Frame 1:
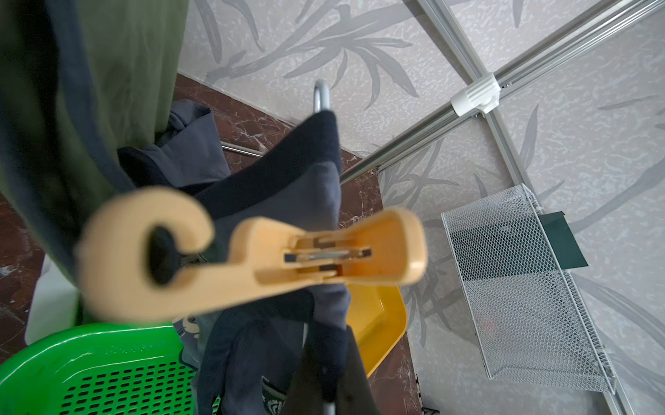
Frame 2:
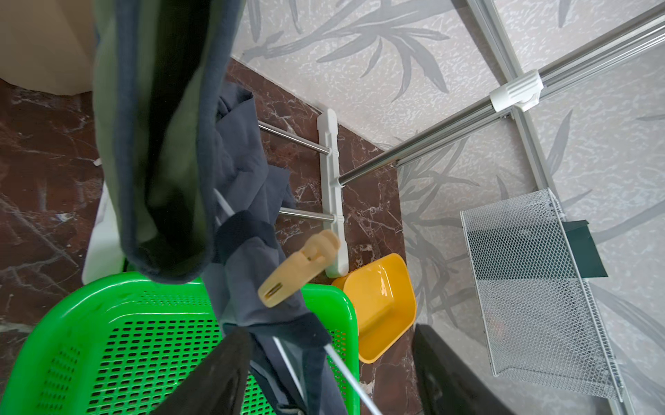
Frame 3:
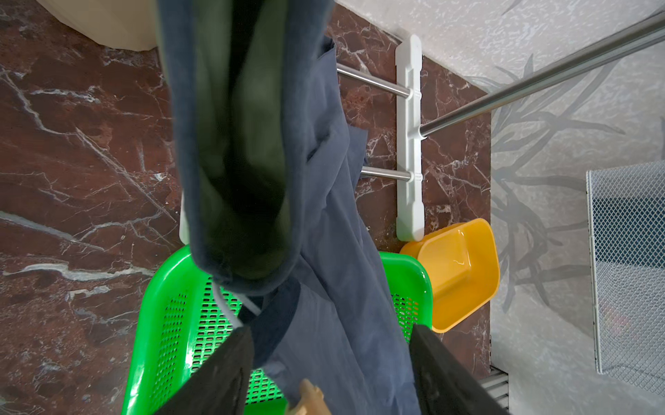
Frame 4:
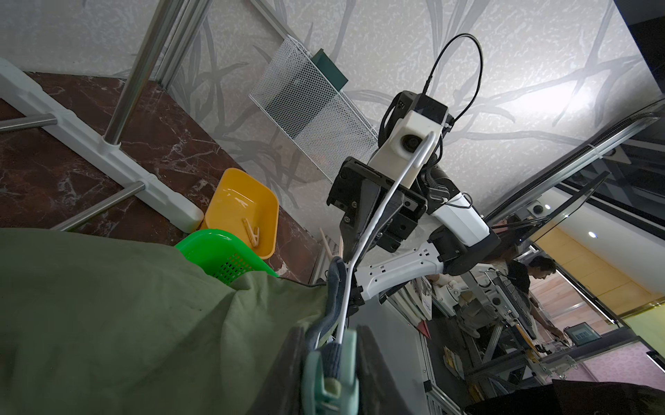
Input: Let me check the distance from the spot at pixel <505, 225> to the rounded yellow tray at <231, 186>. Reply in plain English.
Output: About 82.2 cm, straight-line.
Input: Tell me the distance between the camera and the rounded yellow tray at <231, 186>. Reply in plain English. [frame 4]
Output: About 63.2 cm.
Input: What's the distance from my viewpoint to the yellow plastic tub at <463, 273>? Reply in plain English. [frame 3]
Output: About 55.2 cm.
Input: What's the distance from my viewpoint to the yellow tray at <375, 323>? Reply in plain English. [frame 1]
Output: About 58.1 cm from the camera.
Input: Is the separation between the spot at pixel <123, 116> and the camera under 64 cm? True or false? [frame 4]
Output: true
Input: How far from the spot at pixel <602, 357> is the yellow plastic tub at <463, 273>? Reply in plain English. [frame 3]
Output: Around 23.7 cm, point to point.
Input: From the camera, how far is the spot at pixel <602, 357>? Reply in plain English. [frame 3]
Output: Close to 40.4 cm.
